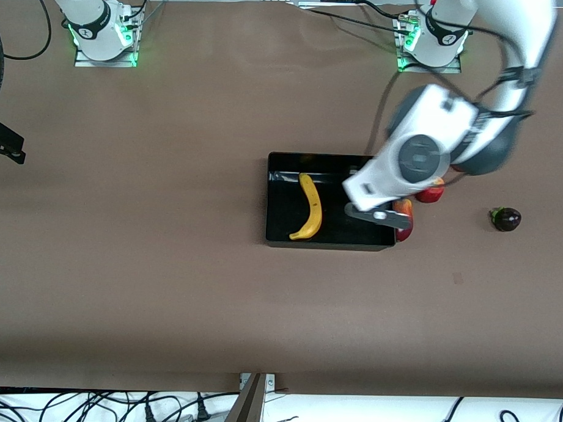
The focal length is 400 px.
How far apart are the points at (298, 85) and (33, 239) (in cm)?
87.6
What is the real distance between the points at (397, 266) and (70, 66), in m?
1.15
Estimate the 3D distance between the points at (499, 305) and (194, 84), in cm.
105.7
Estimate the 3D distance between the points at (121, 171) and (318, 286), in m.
0.64
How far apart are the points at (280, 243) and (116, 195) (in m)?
0.48
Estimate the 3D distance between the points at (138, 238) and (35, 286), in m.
0.28
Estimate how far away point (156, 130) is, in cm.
118.6
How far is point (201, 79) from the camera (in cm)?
124.0
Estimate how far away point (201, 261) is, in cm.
105.9
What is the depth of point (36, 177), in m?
1.14
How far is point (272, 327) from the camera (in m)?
1.01
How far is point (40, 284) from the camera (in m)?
1.04
